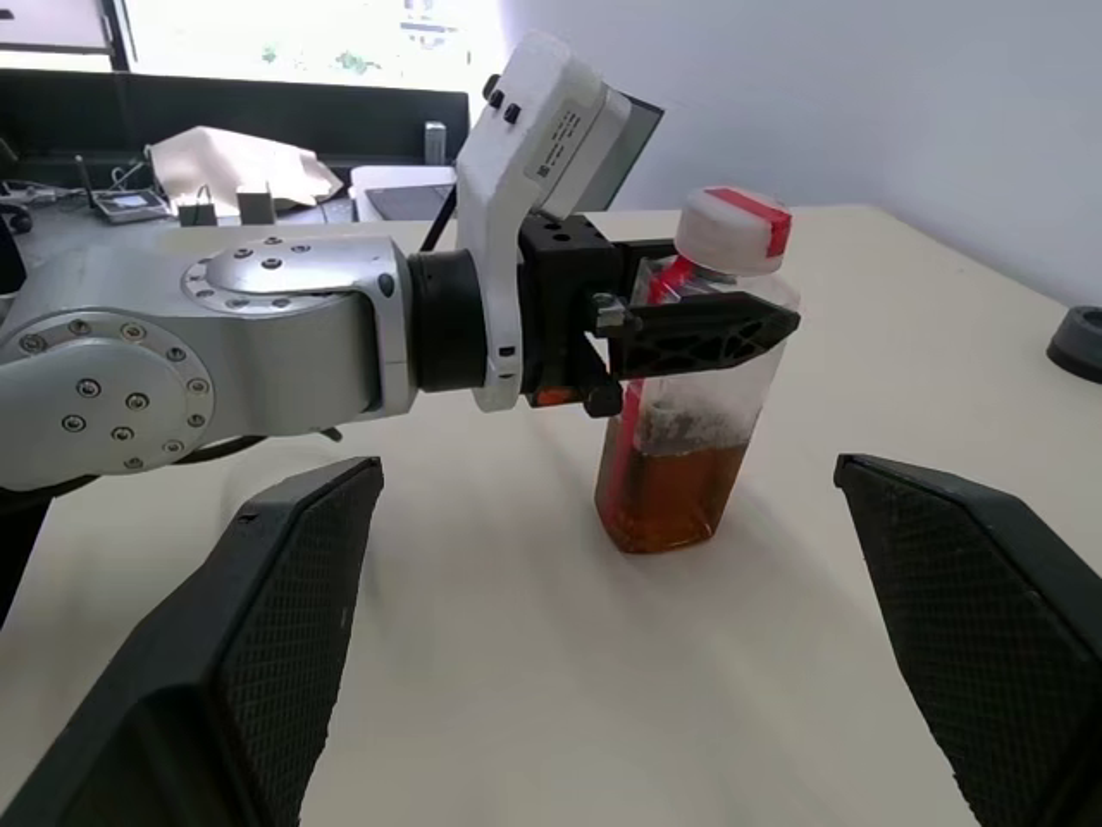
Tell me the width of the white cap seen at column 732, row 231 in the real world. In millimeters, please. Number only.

36

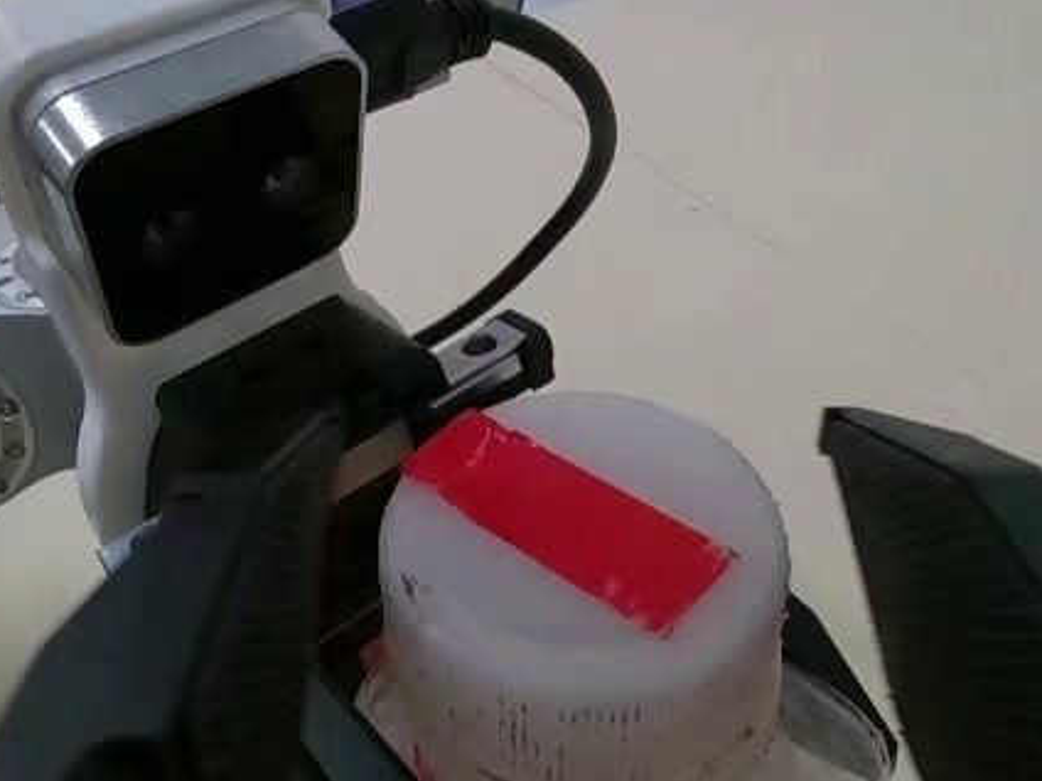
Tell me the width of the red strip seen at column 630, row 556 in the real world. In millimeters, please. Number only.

10

